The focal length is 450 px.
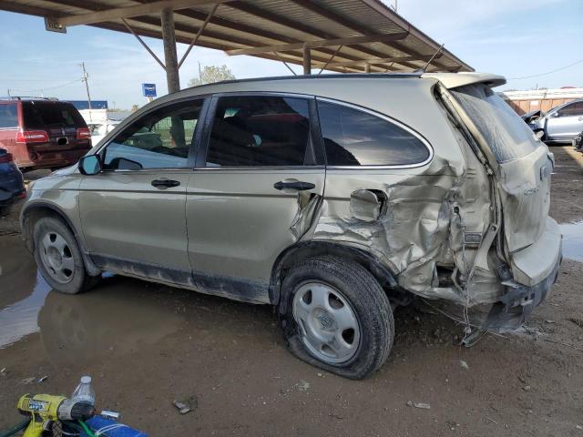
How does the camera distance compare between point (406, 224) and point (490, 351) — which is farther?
point (490, 351)

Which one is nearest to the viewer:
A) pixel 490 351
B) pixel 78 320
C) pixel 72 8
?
pixel 490 351

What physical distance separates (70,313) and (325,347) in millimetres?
2373

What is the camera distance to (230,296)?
3262 mm

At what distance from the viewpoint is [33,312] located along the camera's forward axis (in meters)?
3.99

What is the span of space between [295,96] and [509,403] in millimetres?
2262

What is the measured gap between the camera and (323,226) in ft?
8.86

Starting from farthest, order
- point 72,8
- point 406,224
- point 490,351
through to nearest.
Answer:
point 72,8
point 490,351
point 406,224

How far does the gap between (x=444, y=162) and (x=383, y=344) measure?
110 centimetres

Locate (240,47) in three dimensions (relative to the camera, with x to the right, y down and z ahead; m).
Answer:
(-1.67, -5.65, 14.93)

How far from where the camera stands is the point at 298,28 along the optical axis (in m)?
12.3

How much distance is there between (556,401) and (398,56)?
18.1 m

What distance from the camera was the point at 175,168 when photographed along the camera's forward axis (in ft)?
11.0

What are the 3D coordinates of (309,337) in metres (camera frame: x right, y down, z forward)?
(0.12, 0.78, 2.97)

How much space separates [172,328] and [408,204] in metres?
2.17

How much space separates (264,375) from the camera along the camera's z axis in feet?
9.62

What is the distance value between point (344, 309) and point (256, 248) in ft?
2.34

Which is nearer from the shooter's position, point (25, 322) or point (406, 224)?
point (406, 224)

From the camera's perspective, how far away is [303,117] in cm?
291

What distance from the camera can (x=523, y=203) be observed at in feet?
8.45

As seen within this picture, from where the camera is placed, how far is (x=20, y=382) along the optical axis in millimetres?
2939

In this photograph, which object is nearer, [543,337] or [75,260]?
[543,337]

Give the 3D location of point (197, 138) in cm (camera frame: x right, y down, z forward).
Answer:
(-69, -58, 329)
